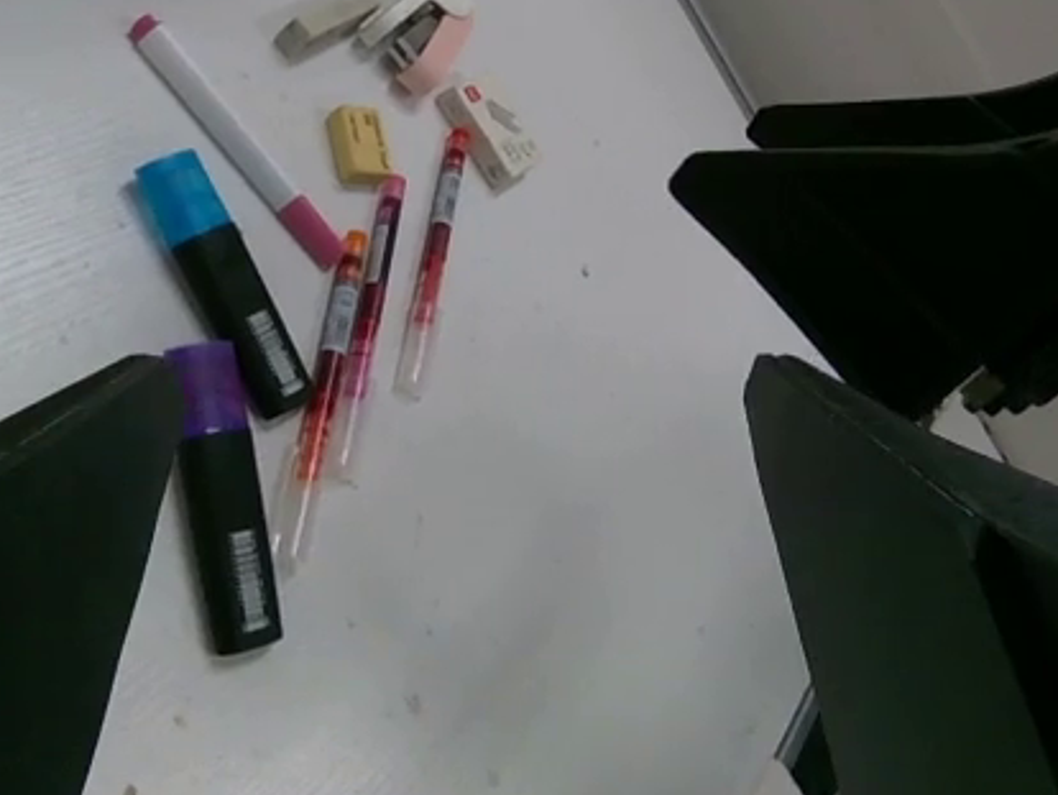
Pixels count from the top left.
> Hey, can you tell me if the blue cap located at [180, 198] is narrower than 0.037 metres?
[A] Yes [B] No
[A]
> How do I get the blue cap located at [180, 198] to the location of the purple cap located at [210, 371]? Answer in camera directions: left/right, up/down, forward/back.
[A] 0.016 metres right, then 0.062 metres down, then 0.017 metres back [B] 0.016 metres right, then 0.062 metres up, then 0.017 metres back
[A]
